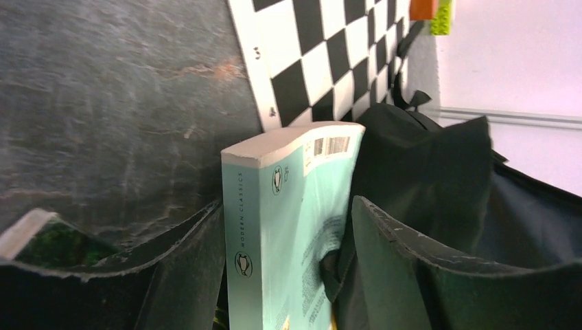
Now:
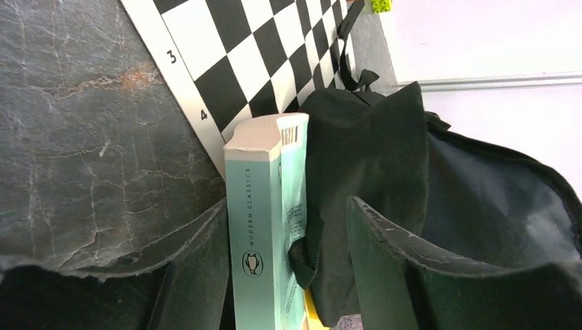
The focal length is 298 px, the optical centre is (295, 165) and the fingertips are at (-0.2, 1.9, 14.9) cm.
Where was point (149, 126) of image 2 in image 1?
[228, 116]
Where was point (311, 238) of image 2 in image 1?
[345, 251]
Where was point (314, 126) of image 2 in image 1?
[370, 140]
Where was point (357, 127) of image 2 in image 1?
[416, 149]
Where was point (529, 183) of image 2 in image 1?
out of view
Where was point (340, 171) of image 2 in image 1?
[392, 188]
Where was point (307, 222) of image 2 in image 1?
[344, 233]
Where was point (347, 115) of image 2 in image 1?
[405, 135]
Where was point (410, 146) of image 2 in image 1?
[471, 178]
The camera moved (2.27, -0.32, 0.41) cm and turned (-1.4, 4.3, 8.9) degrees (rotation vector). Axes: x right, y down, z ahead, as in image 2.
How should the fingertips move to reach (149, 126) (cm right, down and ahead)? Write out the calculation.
Same point in image 1: (228, 116)
Lens distortion: small
With the camera's turn undone = (228, 116) rotated by (1.4, -4.3, -8.9) degrees = (196, 120)
Shift in x = 196 - 149 = 47 px
Pixels from centre = 196 - 295 = -99 px
Depth = (focal length * move right - pixels from centre * move ahead) / shift = (298 * 2.27 - (-99) * 0.41) / 47 = (676.46 - (-40.59)) / 47 = 717.05 / 47 = 15.3 cm
Right of the camera = (x - centre x) * depth / focal length = (149 - 295) * 15.3 / 298 = -7.5 cm
Down from the camera = (y - centre y) * depth / focal length = (126 - 165) * 15.3 / 298 = -2.0 cm
From the fingertips = (right, down, depth) - fingertips = (-7.5, -2.0, 15.3) - (-0.2, 1.9, 14.9) = (-7.3, -3.9, 0.4) cm
If I closed now, would that point be between the fingertips? no
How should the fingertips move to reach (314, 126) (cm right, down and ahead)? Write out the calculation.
Same point in image 1: (370, 140)
Lens distortion: small
With the camera's turn undone = (370, 140) rotated by (1.4, -4.3, -8.9) degrees = (342, 124)
Shift in x = 342 - 314 = 28 px
Pixels from centre = 342 - 295 = 47 px
Depth = (focal length * move right - pixels from centre * move ahead) / shift = (298 * 2.27 - 47 * 0.41) / 28 = (676.46 - 19.27) / 28 = 657.19 / 28 = 23.5 cm
Right of the camera = (x - centre x) * depth / focal length = (314 - 295) * 23.5 / 298 = 1.5 cm
Down from the camera = (y - centre y) * depth / focal length = (126 - 165) * 23.5 / 298 = -3.1 cm
From the fingertips = (right, down, depth) - fingertips = (1.5, -3.1, 23.5) - (-0.2, 1.9, 14.9) = (1.7, -5.0, 8.6) cm
If I closed now, would that point be between the fingertips? no
